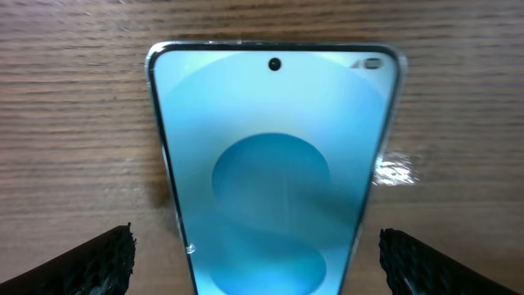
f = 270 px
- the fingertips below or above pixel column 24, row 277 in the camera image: above
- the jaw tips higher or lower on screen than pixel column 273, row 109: lower
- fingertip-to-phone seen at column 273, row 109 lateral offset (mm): right 4
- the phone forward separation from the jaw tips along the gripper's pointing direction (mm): 6
